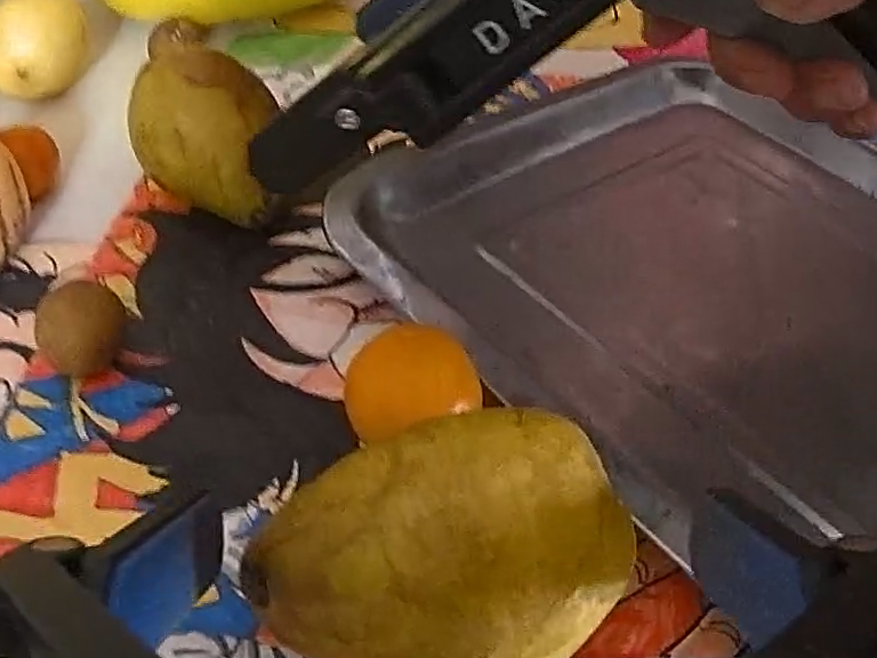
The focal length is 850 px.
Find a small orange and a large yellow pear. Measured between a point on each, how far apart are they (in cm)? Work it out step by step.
Small orange: at (409, 376), depth: about 19.5 cm
Large yellow pear: at (449, 553), depth: about 13.2 cm
Gap in the image plane: about 2.5 cm
Depth gap = 19.5 - 13.2 = 6.3 cm
Total distance = sqrt(gap in the image plane^2 + depth gap^2) = sqrt(2.5^2 + 6.3^2) = 6.8 cm
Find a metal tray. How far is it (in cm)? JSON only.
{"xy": [826, 279], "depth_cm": 26.2}
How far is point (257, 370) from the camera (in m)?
0.230
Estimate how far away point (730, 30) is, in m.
0.199
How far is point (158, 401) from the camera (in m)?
0.218
